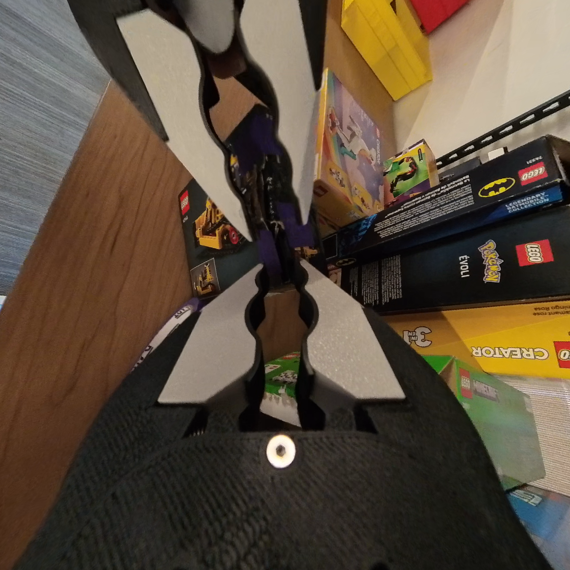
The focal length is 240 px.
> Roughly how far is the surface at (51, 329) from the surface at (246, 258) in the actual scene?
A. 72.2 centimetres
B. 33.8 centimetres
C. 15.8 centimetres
C.
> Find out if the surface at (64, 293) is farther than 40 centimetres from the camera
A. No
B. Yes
A.
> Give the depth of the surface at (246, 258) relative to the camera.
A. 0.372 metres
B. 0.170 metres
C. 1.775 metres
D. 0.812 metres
B.
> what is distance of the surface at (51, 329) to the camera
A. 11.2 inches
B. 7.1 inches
B.
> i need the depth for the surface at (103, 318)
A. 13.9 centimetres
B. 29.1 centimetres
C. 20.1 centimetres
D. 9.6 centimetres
C.
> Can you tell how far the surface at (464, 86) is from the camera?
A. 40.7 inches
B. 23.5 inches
B.
